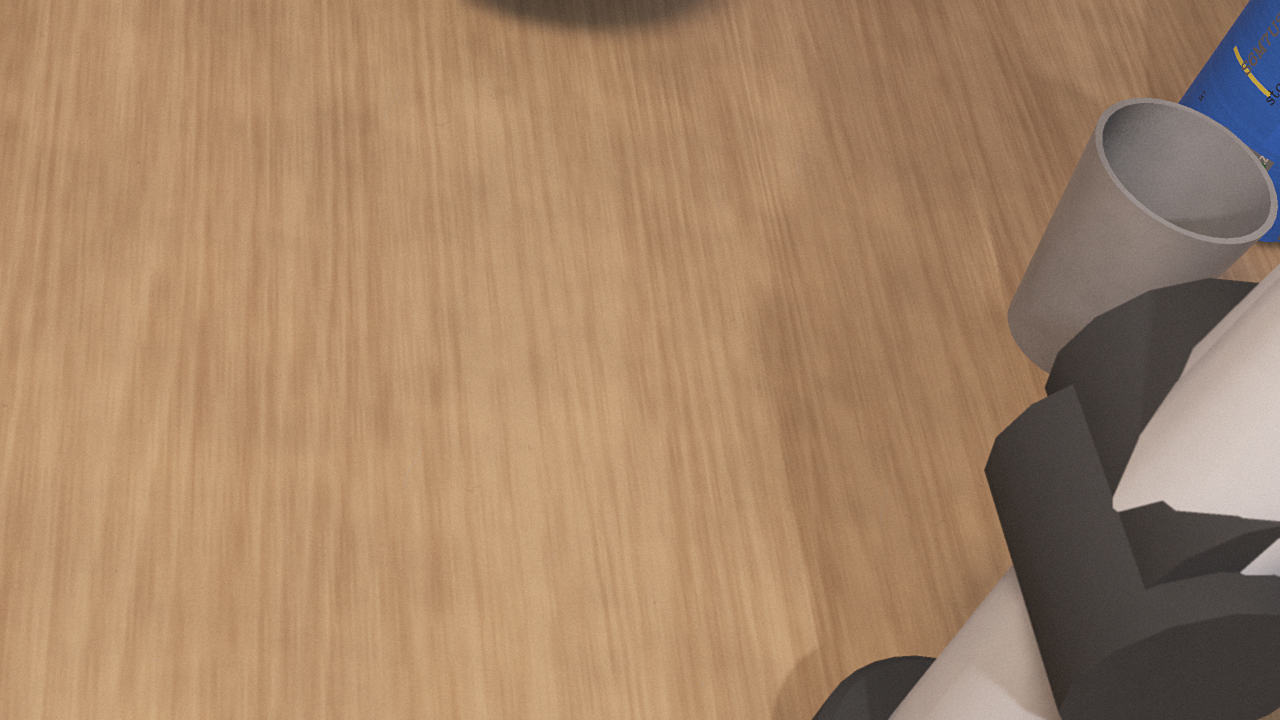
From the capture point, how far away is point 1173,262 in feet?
2.45

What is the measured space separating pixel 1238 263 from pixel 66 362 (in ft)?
1.76

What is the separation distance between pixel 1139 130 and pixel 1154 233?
0.07 meters

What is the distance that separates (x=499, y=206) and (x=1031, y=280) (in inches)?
8.82

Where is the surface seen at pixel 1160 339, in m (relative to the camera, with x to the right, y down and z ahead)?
(0.139, -0.005, 0.515)

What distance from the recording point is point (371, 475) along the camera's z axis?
26.78 inches

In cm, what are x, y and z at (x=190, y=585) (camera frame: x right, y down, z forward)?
(-14.7, 7.4, 63.1)

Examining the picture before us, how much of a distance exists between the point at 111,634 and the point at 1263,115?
0.55 metres

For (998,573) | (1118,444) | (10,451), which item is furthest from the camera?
(998,573)

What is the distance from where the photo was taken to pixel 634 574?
0.69 metres

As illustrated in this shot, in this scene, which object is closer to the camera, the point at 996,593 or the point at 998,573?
the point at 996,593

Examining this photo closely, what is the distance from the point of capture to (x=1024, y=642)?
54.5cm

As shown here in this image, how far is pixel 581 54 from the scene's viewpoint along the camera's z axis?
857 millimetres

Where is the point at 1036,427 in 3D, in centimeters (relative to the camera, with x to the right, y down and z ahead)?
(10.9, 1.9, 53.3)

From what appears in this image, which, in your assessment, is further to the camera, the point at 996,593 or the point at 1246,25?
the point at 1246,25

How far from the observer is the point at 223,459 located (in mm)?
666

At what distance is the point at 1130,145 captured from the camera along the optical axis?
2.612 ft

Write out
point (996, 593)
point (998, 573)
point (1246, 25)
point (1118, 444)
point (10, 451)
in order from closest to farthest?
point (1118, 444), point (996, 593), point (10, 451), point (998, 573), point (1246, 25)

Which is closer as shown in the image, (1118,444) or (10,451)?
(1118,444)

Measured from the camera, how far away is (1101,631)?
49.5 cm

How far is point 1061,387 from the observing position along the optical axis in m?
0.54

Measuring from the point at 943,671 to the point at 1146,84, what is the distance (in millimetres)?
480

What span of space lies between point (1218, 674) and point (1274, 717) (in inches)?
9.82
